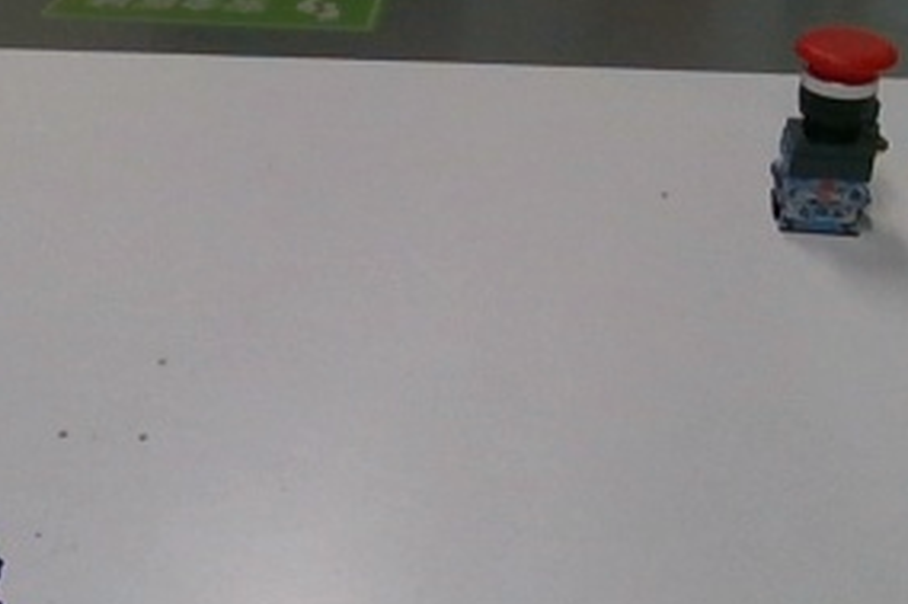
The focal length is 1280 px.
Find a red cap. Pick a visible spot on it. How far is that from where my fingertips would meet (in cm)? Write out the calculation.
Where the fingertips would meet: at (502, 566), depth ≈ 10.0 cm
Red cap: at (842, 55), depth ≈ 47.1 cm
Forward = object depth - fingertip depth = 47.1 - 10.0 = 37.1 cm
Right of the fingertips ≈ 15.5 cm
Down from the fingertips ≈ -10.6 cm
Total distance = sqrt(forward^2 + right^2 + down^2) = sqrt(37.1^2 + 15.5^2 + (-10.6)^2) = 41.6 cm
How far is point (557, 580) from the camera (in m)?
0.34
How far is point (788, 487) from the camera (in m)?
0.37
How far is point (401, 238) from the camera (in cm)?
49.7
